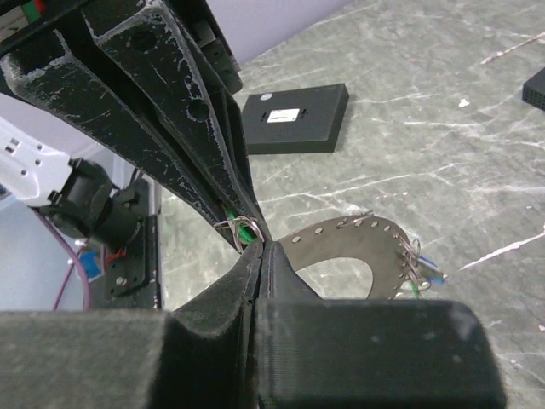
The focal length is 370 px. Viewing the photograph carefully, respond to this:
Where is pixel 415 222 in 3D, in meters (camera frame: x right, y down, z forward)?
(0.149, 0.019, 0.379)

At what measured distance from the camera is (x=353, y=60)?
0.554 metres

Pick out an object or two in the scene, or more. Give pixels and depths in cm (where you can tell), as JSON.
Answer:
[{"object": "keyring", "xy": [407, 257]}, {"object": "black box", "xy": [293, 118], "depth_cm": 50.9}]

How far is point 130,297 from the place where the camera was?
50.3 cm

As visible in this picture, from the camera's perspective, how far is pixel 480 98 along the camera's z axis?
42.1 cm

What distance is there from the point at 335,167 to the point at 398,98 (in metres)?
0.126

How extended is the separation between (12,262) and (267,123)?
1.769ft

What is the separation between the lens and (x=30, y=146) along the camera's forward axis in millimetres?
423

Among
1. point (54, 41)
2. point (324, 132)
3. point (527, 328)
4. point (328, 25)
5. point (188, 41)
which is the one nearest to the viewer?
point (54, 41)

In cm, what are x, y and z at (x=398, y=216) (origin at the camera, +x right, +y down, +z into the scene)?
(13.5, 1.2, 39.3)

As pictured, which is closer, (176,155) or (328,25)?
(176,155)

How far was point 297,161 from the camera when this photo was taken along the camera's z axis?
0.499 meters

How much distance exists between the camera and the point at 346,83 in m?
0.535

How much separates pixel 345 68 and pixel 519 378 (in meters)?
0.444

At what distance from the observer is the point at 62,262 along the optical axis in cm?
60.9

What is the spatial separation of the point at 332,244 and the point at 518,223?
18.0cm

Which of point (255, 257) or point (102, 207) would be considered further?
point (102, 207)

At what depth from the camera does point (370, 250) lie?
1.293ft
